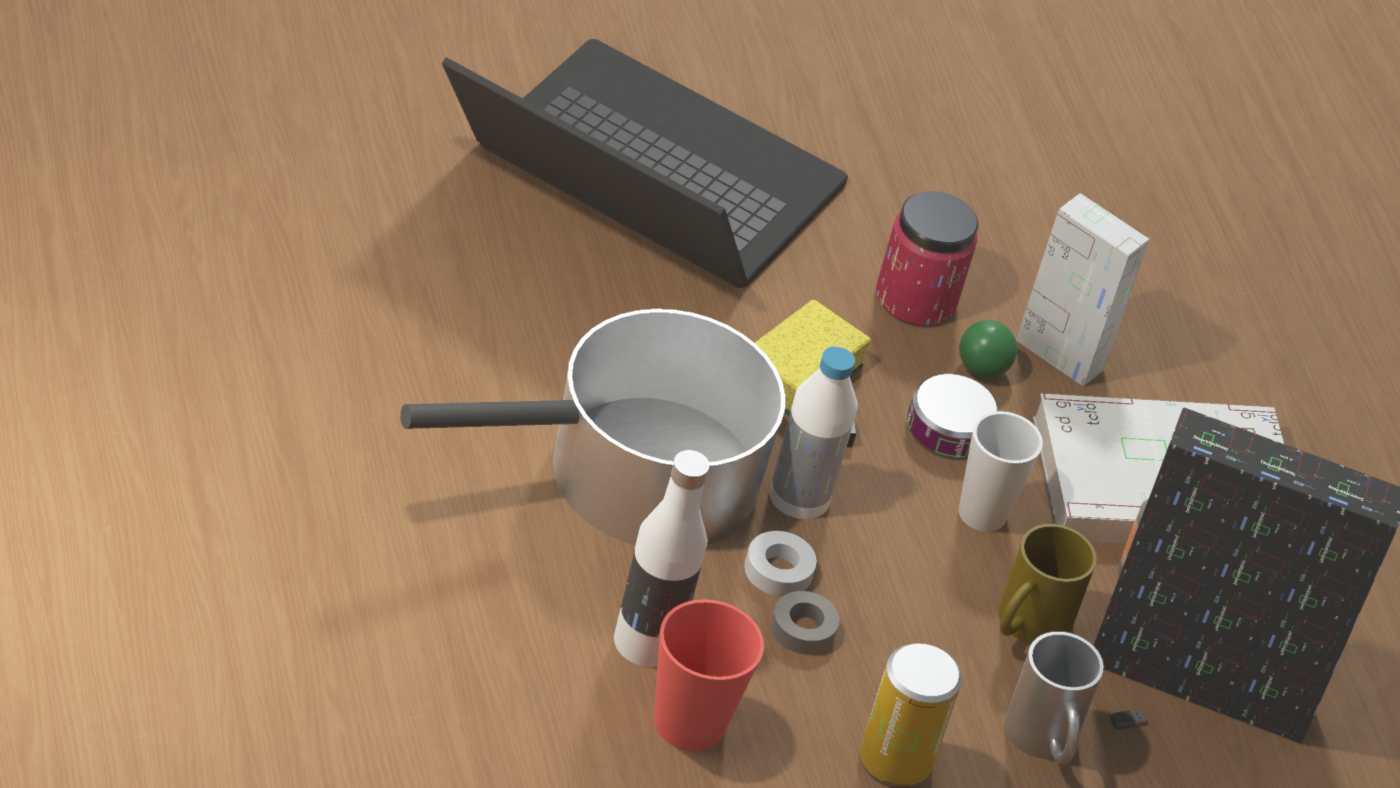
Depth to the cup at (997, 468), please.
The depth is 347 cm.
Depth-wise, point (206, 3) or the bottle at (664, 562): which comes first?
Pretty sure it's the bottle at (664, 562).
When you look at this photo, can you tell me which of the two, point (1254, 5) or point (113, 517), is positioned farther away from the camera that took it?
Point (1254, 5) is further away.
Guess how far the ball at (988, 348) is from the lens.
The camera is 365 cm from the ball at (988, 348).
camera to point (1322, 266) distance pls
390 cm from the camera.
